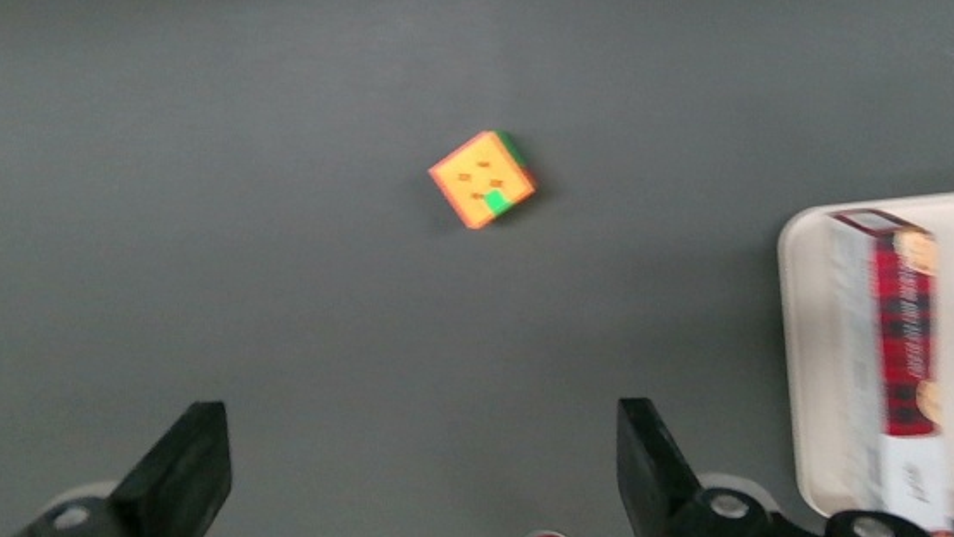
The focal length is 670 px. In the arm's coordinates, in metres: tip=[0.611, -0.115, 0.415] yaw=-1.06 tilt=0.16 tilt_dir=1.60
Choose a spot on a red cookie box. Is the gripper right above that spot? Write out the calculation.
Red cookie box: pixel (901, 351)
Going straight down, the gripper lands at: (516, 203)
Offset right in the picture ≈ 0.269 m
Offset up in the picture ≈ -0.091 m
Picture right, in the arm's axes = (cos(yaw), sin(yaw)) = (cos(-1.06), sin(-1.06)) = (0.489, -0.872)
Picture up, in the arm's axes = (-sin(yaw), cos(yaw)) = (0.872, 0.489)
Move = offset right × picture right + offset up × picture up = 0.269 × (0.489, -0.872) + (-0.091) × (0.872, 0.489) = (0.052, -0.279) m
Goal = tip + move = (0.611, -0.115) + (0.052, -0.279) = (0.663, -0.394) m
Length of the move = √(0.052² + (-0.279)²) = 0.284 m
Lined up (within 0.02 m)? 0.284 ≥ 0.02, so no
